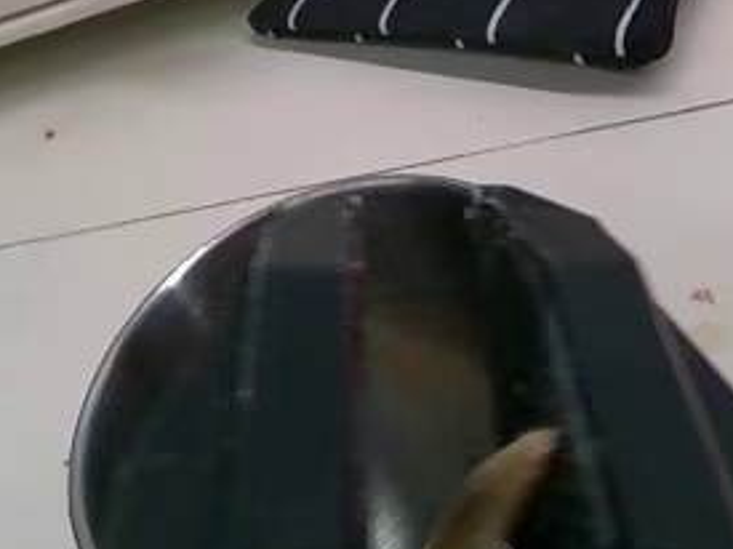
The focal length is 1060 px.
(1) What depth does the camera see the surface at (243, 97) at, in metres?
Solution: 0.340 metres
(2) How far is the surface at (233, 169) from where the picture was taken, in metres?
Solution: 0.317 metres
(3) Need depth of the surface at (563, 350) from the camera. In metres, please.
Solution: 0.070 metres
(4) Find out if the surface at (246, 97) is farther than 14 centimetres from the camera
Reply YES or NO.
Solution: YES
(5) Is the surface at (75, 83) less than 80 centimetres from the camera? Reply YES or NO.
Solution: YES
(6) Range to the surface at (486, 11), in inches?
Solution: 10.9 inches
